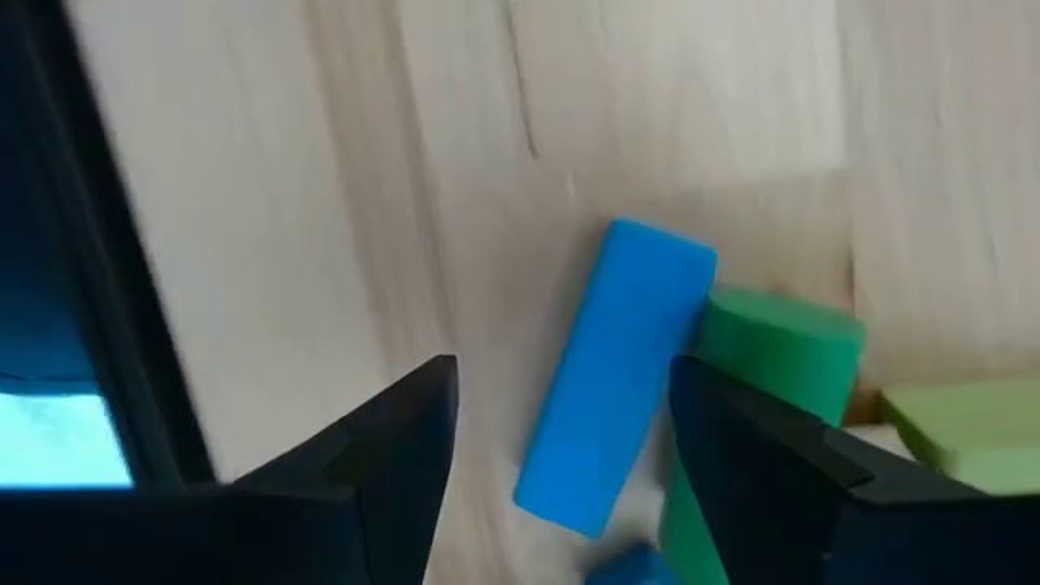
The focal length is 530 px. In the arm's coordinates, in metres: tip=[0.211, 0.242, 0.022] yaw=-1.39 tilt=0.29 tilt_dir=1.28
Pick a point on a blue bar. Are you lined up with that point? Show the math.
Blue bar: pixel (618, 382)
Where the gripper would land: (581, 362)
Offset right in the image: about 0.008 m
Offset up in the image: about -0.005 m
Image right, in the arm's axes = (cos(yaw), sin(yaw)) = (cos(-1.39), sin(-1.39)) = (0.180, -0.984)
Image up, in the arm's axes = (-sin(yaw), cos(yaw)) = (0.984, 0.180)
Move = offset right * image right + offset up * image up = 0.008 * (0.180, -0.984) + (-0.005) * (0.984, 0.180) = (-0.003, -0.009) m
Target = tip + move = (0.211, 0.242) + (-0.003, -0.009) = (0.208, 0.233) m
Distance to move = sqrt((-0.003)^2 + (-0.009)^2) = 0.009 m
Lined up (within 0.02 m)? 0.009 < 0.02, so yes
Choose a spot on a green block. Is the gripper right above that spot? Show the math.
Green block: pixel (777, 372)
Where the gripper would land: (581, 362)
Offset right in the image: about 0.038 m
Offset up in the image: about 0.005 m
Image right, in the arm's axes = (cos(yaw), sin(yaw)) = (cos(-1.39), sin(-1.39)) = (0.180, -0.984)
Image up, in the arm's axes = (-sin(yaw), cos(yaw)) = (0.984, 0.180)
Move = offset right * image right + offset up * image up = 0.038 * (0.180, -0.984) + 0.005 * (0.984, 0.180) = (0.012, -0.036) m
Target = tip + move = (0.211, 0.242) + (0.012, -0.036) = (0.223, 0.206) m
Distance to move = sqrt(0.012^2 + (-0.036)^2) = 0.038 m
Lined up (within 0.02 m)? 0.038 >= 0.02, so no
